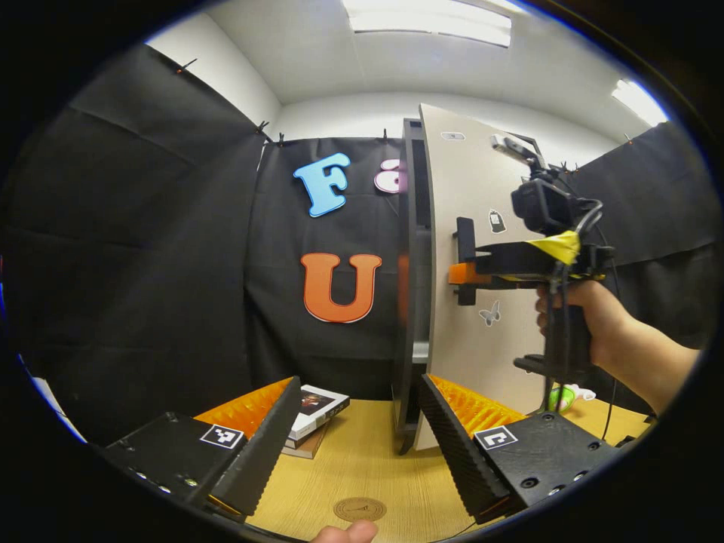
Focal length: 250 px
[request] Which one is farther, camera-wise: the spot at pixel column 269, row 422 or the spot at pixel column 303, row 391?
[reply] The spot at pixel column 303, row 391.
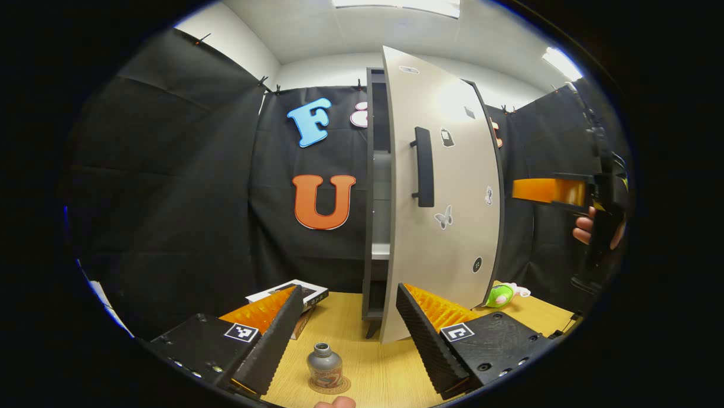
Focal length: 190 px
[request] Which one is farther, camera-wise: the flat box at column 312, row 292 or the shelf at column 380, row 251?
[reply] The flat box.
